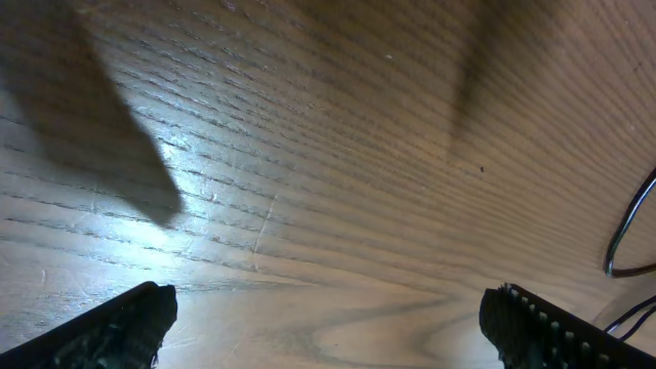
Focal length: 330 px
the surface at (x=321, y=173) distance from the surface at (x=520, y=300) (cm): 7
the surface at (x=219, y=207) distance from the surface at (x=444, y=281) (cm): 14
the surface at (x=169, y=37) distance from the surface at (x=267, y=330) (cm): 13
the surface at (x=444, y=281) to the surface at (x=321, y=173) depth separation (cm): 7
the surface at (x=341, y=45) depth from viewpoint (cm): 9
